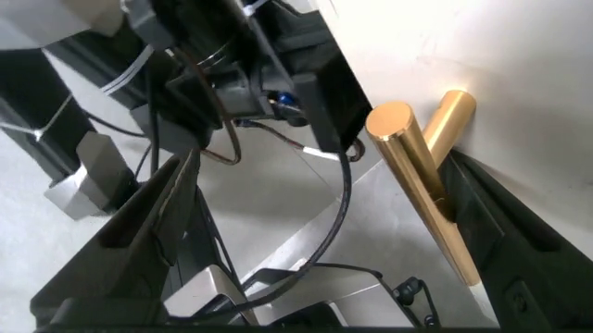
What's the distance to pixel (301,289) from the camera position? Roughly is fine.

29 inches.

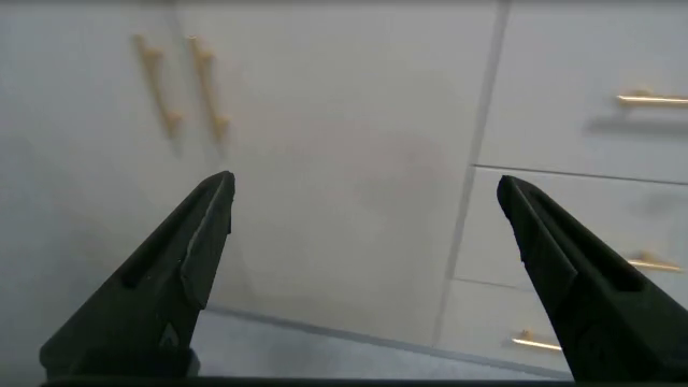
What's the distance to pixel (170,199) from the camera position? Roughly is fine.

22 inches.

